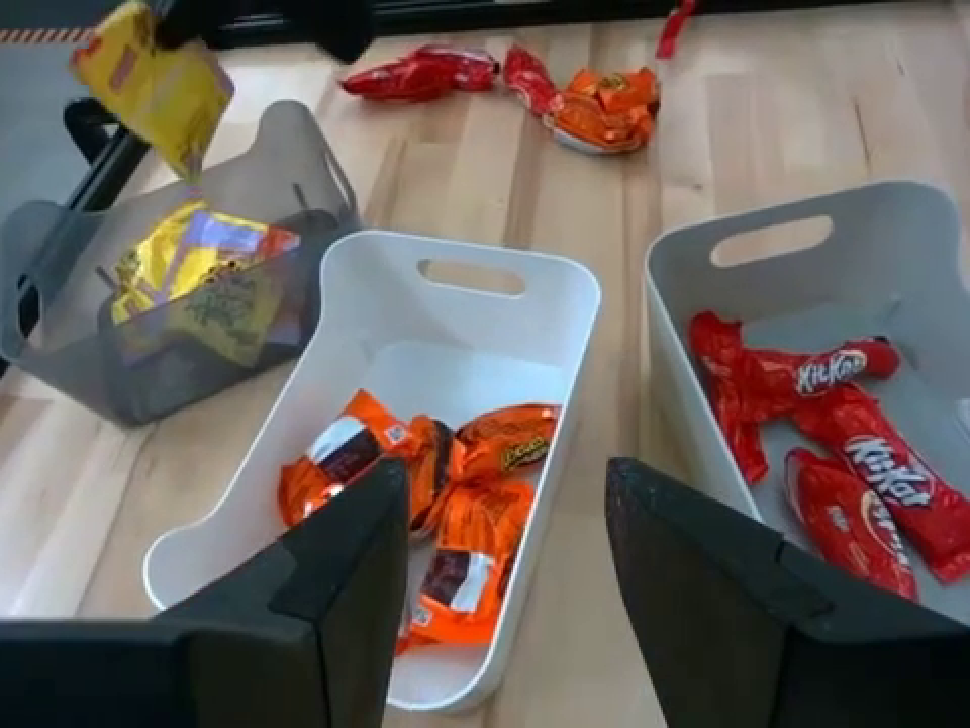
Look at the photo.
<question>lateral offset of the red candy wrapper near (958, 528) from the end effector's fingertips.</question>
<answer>19.5 centimetres right</answer>
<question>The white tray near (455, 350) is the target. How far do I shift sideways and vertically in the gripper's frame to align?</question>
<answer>0.8 centimetres left, 6.1 centimetres down</answer>
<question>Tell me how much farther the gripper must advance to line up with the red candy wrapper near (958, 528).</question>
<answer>12.8 centimetres</answer>
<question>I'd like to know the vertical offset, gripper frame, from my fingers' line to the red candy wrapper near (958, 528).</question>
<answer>9.4 centimetres down</answer>
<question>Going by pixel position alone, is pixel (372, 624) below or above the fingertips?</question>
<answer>below</answer>
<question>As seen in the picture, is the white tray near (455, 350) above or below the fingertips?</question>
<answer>above</answer>
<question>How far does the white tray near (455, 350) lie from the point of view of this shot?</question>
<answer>37.1 centimetres</answer>
